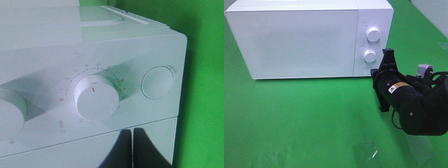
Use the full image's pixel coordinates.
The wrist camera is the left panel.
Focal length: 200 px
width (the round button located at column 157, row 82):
3.4 cm
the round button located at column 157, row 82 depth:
19.5 cm
